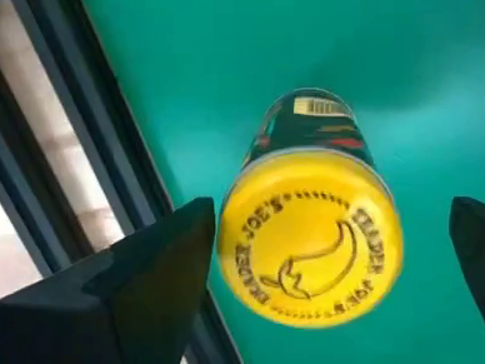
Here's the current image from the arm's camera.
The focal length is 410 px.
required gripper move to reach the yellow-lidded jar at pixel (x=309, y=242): Left 0.7cm, down 0.3cm, back 0.9cm
